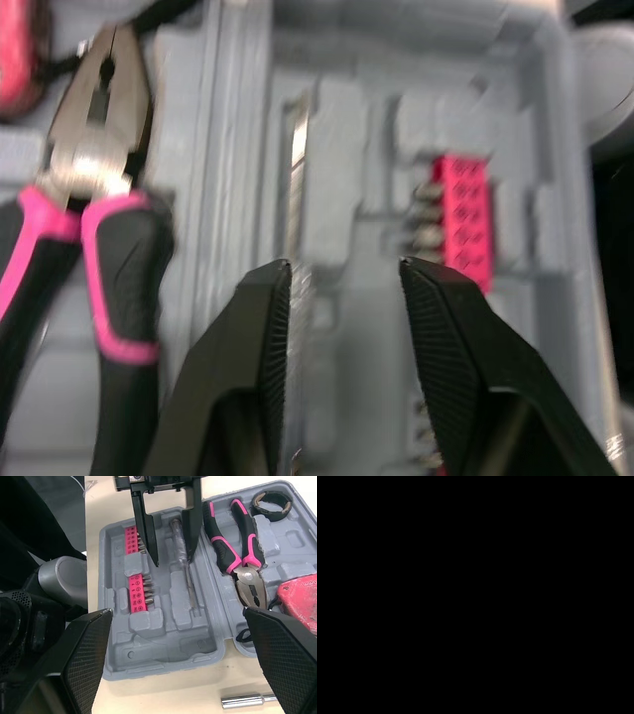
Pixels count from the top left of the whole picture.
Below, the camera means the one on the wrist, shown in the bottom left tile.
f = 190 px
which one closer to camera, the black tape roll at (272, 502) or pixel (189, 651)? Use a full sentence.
Checking the black tape roll at (272, 502) against pixel (189, 651), the one with less depth is pixel (189, 651).
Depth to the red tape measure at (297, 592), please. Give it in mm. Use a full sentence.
Looking through the camera, the red tape measure at (297, 592) is about 172mm away.
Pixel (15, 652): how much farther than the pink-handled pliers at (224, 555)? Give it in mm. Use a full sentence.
Pixel (15, 652) is more remote from the camera than the pink-handled pliers at (224, 555) by 33mm.
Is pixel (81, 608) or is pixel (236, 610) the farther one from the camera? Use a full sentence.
From the camera's viewpoint, the farther of pixel (81, 608) and pixel (236, 610) is pixel (81, 608).
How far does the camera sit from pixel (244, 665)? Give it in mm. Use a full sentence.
The camera's distance to pixel (244, 665) comes out to 180mm.
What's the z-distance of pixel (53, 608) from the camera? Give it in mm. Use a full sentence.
The depth of pixel (53, 608) is 301mm.
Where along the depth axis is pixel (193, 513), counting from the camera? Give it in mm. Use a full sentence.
The depth at pixel (193, 513) is 180mm.
